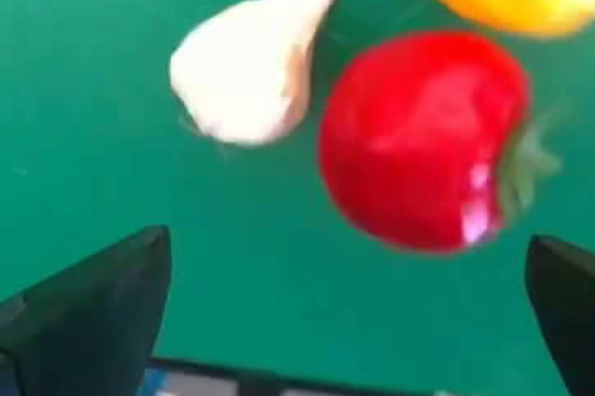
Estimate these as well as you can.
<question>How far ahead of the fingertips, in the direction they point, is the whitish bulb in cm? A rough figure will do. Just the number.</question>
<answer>7</answer>
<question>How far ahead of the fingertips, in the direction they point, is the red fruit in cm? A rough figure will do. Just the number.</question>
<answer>4</answer>
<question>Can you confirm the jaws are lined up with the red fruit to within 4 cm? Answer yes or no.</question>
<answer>yes</answer>
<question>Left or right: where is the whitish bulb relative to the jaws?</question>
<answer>left</answer>
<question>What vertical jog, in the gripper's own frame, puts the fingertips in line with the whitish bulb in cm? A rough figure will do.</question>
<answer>up: 3</answer>
